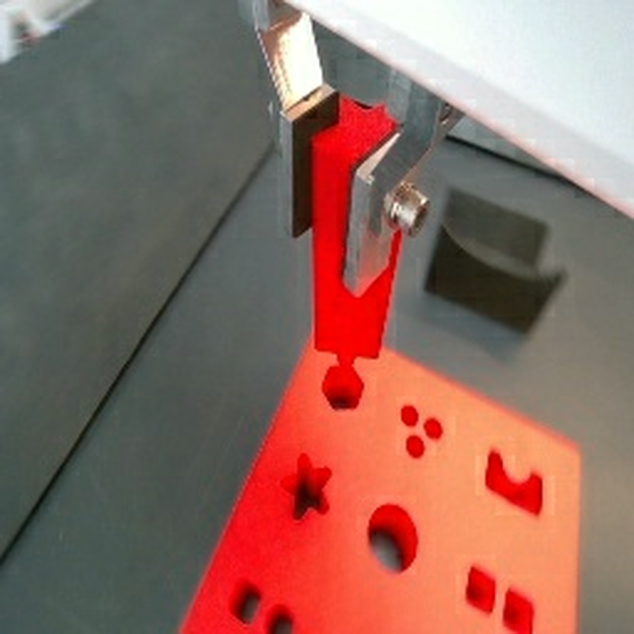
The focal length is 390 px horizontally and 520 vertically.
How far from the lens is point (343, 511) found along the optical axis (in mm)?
282

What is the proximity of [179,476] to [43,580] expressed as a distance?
0.370ft

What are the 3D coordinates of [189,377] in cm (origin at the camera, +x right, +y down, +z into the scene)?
(-11.9, 4.3, 38.5)

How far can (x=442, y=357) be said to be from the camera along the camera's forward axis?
0.40 metres

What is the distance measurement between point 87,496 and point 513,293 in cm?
42.6

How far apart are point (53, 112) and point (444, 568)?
0.44m

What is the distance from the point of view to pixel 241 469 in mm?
344

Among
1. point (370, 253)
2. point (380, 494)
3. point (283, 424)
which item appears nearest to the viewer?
point (370, 253)

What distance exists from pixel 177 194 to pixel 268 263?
0.12m

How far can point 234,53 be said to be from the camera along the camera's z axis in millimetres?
514

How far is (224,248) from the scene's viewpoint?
1.528 ft

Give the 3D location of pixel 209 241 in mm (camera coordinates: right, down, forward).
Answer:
(-122, -71, 471)

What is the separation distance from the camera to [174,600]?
0.970ft

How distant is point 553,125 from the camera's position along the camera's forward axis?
6.5 centimetres

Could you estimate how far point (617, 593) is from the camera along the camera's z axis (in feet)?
1.00

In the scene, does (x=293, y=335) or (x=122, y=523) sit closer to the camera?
(x=122, y=523)

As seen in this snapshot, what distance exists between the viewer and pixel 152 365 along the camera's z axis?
1.280 feet

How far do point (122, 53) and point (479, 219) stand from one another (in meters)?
0.42

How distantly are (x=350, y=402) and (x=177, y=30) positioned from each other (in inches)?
15.00

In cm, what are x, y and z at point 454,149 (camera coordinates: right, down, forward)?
(21.4, -18.8, 56.9)

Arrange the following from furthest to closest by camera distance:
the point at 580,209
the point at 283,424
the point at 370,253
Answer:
the point at 580,209
the point at 283,424
the point at 370,253

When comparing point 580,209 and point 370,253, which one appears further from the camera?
point 580,209
